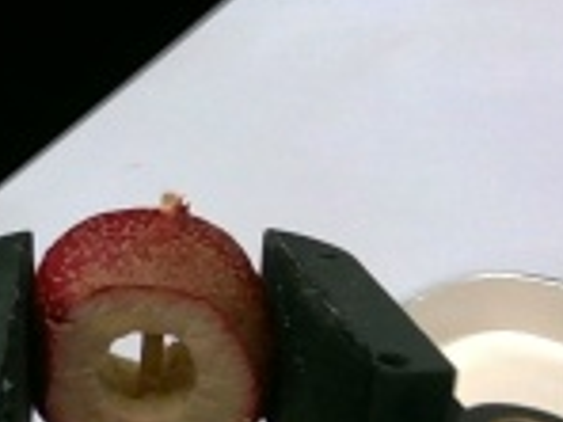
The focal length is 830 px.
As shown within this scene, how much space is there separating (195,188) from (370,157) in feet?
0.291

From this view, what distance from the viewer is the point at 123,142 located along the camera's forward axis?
495 mm

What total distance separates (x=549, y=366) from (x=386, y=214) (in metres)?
0.104

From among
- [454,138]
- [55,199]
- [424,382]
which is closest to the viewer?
[424,382]

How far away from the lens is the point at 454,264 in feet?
0.985

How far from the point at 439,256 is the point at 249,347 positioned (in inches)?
8.72

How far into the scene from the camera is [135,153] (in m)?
0.475

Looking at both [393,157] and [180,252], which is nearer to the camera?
[180,252]

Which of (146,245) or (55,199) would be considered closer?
(146,245)

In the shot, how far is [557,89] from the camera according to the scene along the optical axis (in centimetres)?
36.1

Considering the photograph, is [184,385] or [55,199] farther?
[55,199]

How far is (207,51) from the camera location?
558 mm

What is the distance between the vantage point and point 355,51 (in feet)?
1.525

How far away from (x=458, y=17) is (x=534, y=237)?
18.4 centimetres

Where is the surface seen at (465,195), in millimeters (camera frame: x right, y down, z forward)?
(64, -5, 328)

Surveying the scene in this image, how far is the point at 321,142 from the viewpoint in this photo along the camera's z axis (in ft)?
1.319

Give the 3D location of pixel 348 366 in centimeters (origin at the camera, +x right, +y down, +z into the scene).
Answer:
(0.6, 1.5, 8.0)

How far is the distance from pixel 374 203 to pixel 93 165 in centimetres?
20.3

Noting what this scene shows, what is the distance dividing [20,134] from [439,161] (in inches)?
42.41

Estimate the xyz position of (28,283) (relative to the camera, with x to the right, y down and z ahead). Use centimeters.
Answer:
(-2.9, 0.8, 9.2)

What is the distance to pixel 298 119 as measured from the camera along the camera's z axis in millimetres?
428

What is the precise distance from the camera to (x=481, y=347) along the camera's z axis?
0.263 metres

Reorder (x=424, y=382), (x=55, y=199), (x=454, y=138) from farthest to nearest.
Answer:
(x=55, y=199), (x=454, y=138), (x=424, y=382)
